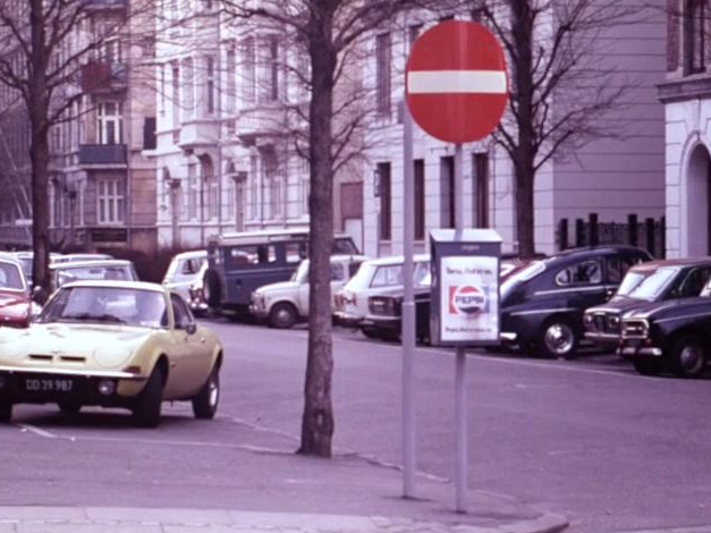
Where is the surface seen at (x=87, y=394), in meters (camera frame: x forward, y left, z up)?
(18.24, 2.54, -1.21)

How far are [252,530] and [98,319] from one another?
8471 mm

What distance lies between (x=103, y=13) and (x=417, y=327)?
10.0 metres

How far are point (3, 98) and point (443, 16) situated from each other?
119 feet

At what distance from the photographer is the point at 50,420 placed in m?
19.6

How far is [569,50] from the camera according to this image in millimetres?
42995

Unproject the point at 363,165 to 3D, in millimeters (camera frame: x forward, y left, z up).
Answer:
(60253, -249, 3183)

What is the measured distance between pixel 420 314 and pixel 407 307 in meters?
23.3

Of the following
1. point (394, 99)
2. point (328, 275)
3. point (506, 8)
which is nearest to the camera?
point (328, 275)

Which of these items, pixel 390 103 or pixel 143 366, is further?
pixel 390 103

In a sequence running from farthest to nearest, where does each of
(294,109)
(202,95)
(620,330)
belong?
1. (202,95)
2. (294,109)
3. (620,330)

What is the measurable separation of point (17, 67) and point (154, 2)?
359 inches

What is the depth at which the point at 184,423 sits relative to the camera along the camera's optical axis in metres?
20.4

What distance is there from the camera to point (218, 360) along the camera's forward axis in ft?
70.5

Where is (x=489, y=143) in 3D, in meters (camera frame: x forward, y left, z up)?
(48.02, -3.34, 3.07)

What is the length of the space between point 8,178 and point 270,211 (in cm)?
954

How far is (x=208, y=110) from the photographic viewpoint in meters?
70.3

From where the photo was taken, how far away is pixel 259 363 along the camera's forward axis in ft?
104

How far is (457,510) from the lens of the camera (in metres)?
12.9

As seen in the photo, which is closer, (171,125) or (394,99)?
(394,99)

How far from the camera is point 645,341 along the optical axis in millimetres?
28741

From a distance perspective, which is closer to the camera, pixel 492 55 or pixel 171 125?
pixel 492 55

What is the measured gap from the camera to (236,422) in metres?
21.3
